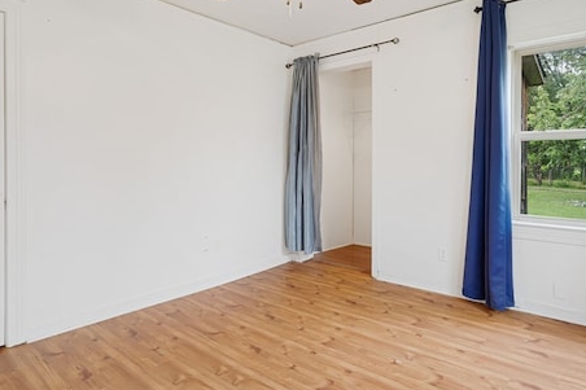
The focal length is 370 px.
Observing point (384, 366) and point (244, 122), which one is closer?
point (384, 366)

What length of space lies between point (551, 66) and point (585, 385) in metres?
2.34

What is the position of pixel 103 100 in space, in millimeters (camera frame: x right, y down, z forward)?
(-1477, -749, 2926)

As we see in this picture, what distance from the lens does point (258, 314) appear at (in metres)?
3.10

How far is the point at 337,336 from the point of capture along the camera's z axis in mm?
2687

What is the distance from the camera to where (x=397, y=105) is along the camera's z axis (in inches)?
142

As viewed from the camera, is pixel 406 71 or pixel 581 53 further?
pixel 406 71

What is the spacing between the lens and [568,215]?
2892 millimetres

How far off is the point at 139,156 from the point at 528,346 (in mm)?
3235

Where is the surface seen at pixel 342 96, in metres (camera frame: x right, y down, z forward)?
(0.73, -1.44, 5.24)

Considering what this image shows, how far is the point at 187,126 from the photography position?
3.50m

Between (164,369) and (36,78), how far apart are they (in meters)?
2.12

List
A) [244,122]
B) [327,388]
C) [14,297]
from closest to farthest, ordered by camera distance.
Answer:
1. [327,388]
2. [14,297]
3. [244,122]

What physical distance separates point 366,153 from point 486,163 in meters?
2.49

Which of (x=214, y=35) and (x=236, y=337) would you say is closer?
(x=236, y=337)

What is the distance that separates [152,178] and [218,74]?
126 centimetres

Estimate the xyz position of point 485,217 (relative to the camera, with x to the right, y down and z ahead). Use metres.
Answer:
(1.60, 0.18, 3.01)

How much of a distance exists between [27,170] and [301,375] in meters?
2.25

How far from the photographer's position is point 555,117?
2.88m

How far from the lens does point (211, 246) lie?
3.81 meters

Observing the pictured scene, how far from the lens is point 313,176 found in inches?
172

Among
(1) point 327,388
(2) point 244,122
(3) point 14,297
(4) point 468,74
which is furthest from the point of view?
(2) point 244,122

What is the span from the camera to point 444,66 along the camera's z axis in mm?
3269
